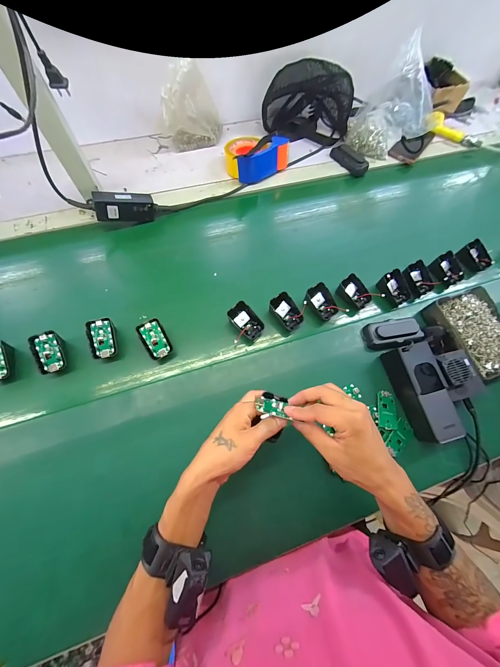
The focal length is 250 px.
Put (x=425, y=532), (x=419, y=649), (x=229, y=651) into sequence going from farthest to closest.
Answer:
(x=425, y=532) > (x=229, y=651) > (x=419, y=649)

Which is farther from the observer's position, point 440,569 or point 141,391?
point 141,391

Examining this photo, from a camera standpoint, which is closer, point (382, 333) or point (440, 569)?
point (440, 569)

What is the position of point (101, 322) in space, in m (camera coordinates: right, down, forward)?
(-0.263, -0.019, 0.451)

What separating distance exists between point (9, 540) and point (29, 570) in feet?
0.16

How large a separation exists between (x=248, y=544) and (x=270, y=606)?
3.75 inches

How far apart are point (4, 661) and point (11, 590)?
0.228ft

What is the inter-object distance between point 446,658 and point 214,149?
3.033 feet

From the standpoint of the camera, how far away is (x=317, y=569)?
314mm

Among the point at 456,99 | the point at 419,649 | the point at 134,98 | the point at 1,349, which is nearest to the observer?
the point at 419,649

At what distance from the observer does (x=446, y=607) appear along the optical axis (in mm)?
279

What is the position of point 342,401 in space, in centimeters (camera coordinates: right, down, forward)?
(10.7, 7.9, 29.5)

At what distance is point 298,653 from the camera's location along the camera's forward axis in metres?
0.21

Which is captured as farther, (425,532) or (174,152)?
(174,152)

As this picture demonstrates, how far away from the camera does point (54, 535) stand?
0.36 metres

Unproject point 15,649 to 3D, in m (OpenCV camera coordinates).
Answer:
(-0.292, 0.394, 0.317)

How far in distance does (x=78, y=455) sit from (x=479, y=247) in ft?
2.88

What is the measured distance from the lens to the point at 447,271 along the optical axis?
0.56 metres

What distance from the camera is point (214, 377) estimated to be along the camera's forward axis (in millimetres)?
447

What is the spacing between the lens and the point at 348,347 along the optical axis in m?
0.49

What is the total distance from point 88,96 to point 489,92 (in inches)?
51.99

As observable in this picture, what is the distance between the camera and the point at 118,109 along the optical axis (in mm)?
663

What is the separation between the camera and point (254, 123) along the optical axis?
768 mm
